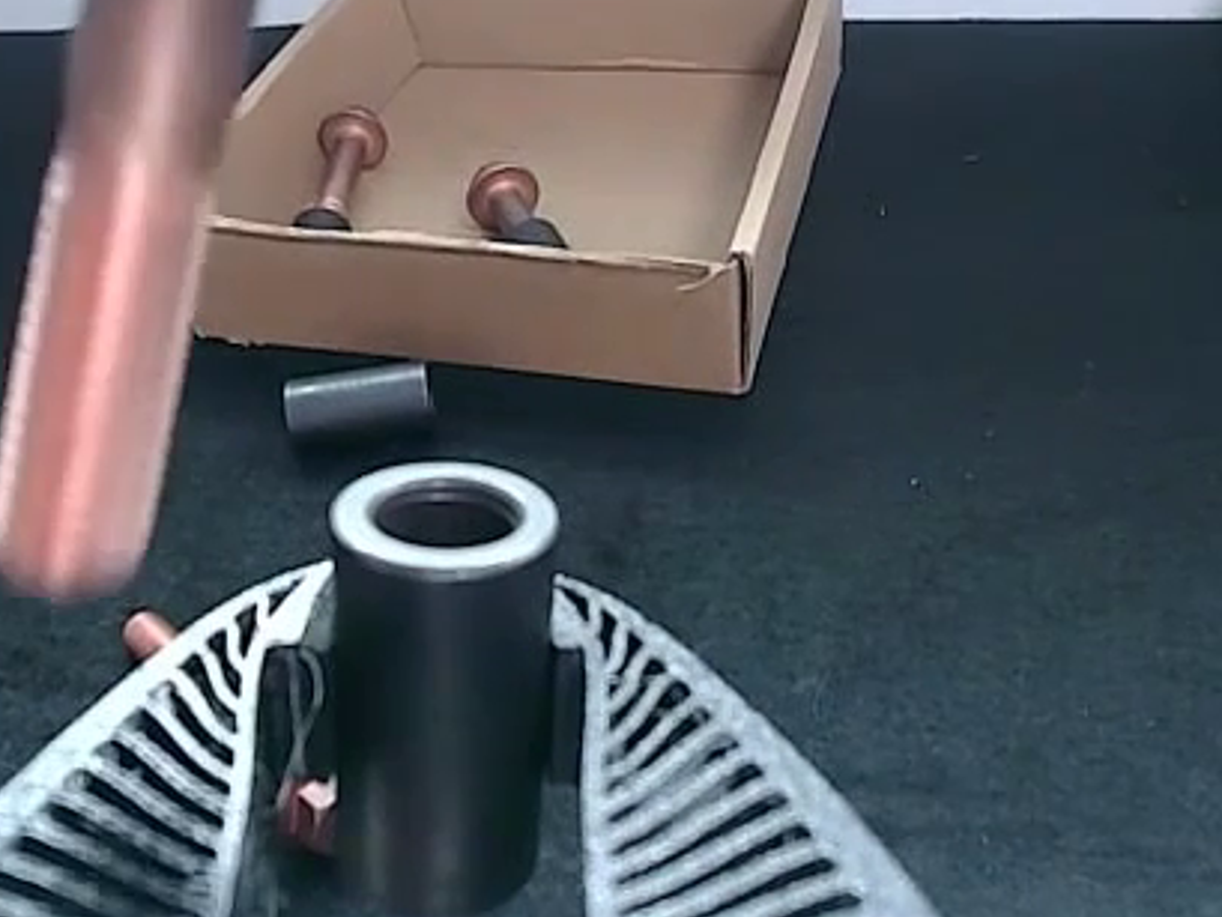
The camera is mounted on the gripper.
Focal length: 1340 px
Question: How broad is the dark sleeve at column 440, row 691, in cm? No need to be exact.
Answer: approximately 2 cm

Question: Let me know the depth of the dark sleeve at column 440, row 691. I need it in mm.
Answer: approximately 114 mm

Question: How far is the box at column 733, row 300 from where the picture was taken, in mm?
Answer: approximately 302 mm

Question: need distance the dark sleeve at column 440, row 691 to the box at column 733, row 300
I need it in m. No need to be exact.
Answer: approximately 0.20 m

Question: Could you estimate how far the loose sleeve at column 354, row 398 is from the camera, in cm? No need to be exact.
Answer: approximately 32 cm

